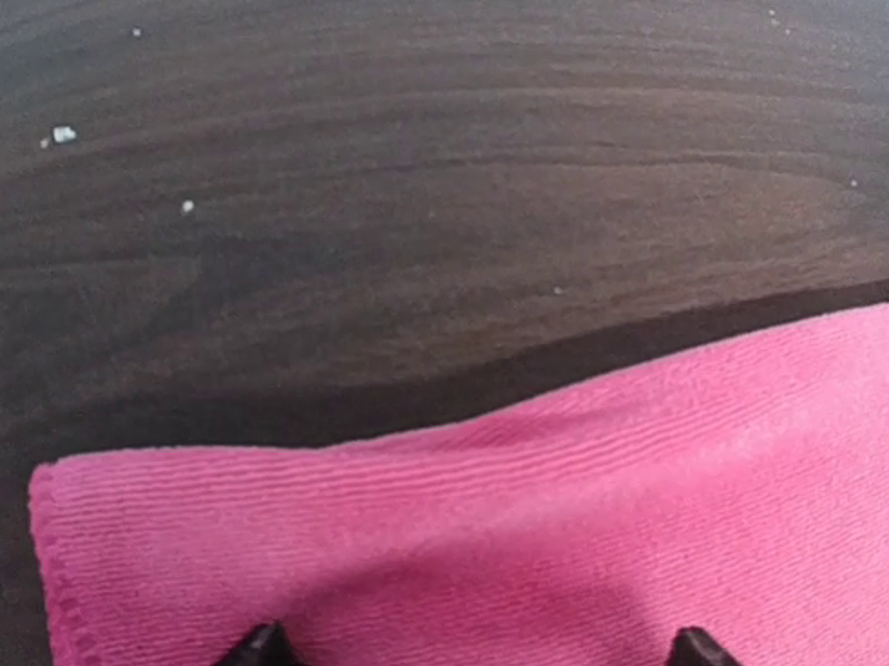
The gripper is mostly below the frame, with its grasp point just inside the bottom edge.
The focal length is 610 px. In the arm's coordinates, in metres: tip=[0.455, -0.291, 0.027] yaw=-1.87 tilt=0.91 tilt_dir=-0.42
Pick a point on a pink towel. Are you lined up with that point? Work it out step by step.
Pink towel: at (808, 491)
Going straight down, the gripper lands at: (478, 663)
Gap right in the picture ~ 0.071 m
Gap up in the picture ~ 0.030 m
Picture right, in the arm's axes = (cos(yaw), sin(yaw)) = (cos(-1.87), sin(-1.87)) = (-0.295, -0.956)
Picture up, in the arm's axes = (-sin(yaw), cos(yaw)) = (0.956, -0.295)
Move = gap right * picture right + gap up * picture up = 0.071 * (-0.295, -0.956) + 0.030 * (0.956, -0.295) = (0.008, -0.077) m
Target = tip + move = (0.455, -0.291) + (0.008, -0.077) = (0.463, -0.368) m
Length of the move = sqrt(0.008**2 + (-0.077)**2) = 0.077 m
Lined up (within 0.02 m)? 0.077 >= 0.02, so no
